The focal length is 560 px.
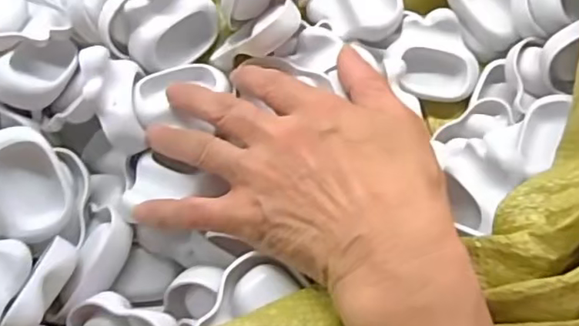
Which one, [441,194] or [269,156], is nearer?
[441,194]

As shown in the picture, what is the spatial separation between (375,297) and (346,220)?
3.4 cm

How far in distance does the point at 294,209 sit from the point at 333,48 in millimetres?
140

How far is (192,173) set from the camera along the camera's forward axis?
31.4 centimetres

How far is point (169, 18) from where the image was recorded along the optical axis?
0.351 meters

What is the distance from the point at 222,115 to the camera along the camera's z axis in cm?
29.2

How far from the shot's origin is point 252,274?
0.278m

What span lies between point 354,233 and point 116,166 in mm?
183

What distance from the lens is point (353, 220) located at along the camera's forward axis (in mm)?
242

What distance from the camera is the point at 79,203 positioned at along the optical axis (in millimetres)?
335

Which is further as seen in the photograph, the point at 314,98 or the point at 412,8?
the point at 412,8

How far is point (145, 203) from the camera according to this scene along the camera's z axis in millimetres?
303

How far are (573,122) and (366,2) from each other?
0.551ft

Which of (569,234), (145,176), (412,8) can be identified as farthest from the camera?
(412,8)

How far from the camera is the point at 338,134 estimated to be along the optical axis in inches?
10.32

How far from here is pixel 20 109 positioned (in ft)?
1.119

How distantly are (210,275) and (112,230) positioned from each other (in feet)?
0.212

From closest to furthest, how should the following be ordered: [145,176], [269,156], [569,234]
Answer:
[569,234] → [269,156] → [145,176]

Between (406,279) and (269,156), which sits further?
(269,156)

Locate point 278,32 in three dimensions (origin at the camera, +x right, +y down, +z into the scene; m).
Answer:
(-0.006, -0.079, 0.334)

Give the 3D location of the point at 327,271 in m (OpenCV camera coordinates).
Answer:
(0.017, 0.045, 0.247)

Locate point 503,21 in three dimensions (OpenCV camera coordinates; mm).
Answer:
(143, -94, 359)

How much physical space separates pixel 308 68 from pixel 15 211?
0.183 m
